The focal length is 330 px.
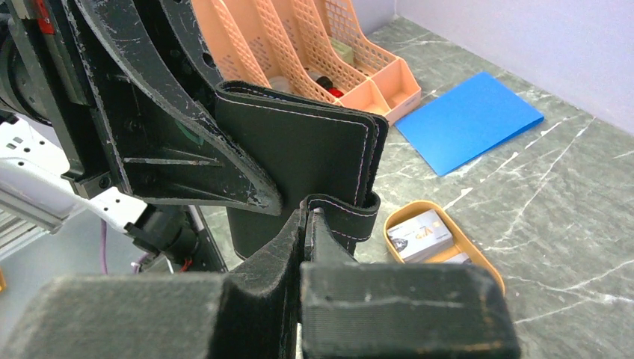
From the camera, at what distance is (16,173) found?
628mm

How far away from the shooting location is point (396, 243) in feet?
1.67

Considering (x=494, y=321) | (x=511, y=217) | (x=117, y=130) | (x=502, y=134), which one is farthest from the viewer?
(x=502, y=134)

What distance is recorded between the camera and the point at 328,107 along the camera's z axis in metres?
0.14

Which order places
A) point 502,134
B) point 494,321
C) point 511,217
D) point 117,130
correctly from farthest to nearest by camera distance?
point 502,134
point 511,217
point 117,130
point 494,321

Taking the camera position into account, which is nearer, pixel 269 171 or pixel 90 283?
pixel 90 283

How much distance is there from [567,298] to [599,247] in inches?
3.84

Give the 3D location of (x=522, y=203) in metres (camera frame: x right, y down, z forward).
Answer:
(0.329, 0.043, 0.531)

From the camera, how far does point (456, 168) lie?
592 mm

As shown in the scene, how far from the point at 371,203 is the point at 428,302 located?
0.403 ft

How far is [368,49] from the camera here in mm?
728

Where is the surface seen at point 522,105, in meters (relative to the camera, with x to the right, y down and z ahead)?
(0.384, -0.140, 0.620)

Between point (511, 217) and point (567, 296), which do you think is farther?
point (511, 217)

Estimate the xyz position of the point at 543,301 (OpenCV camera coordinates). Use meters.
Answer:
(0.308, 0.172, 0.449)

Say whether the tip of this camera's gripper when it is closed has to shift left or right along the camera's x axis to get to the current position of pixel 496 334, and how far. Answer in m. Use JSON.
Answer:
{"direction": "right", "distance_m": 0.022}

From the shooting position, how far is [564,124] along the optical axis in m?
0.60

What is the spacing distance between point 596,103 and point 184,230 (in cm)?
77.6

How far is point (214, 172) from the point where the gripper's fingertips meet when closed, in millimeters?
53

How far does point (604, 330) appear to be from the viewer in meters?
0.42

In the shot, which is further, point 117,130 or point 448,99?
point 448,99

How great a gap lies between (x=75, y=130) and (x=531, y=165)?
2.084ft

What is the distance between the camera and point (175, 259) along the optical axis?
0.58 metres

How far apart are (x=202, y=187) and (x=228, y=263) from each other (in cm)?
45.8

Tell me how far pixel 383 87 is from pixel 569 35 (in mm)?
332

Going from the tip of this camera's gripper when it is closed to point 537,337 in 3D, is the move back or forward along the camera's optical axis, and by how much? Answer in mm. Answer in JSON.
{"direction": "forward", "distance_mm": 278}

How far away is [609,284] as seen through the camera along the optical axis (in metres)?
0.44

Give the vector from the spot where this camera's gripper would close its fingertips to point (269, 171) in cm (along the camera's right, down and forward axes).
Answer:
(-1.9, -2.2, 0.2)
